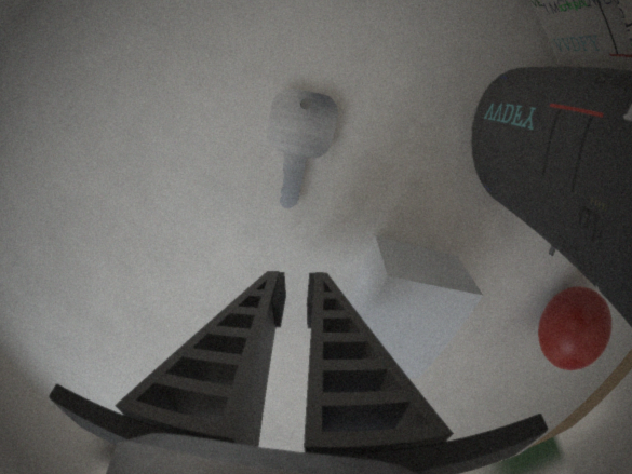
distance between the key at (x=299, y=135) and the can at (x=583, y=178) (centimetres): 9.2
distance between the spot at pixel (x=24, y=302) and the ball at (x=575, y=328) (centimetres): 49.8
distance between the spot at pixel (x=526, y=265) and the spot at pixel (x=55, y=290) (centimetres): 35.5
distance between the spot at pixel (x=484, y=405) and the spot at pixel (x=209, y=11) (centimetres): 37.1
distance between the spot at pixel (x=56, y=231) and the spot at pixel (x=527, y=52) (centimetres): 28.9
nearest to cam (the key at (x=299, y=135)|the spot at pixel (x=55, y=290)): key at (x=299, y=135)
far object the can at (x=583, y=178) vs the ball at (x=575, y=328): ball
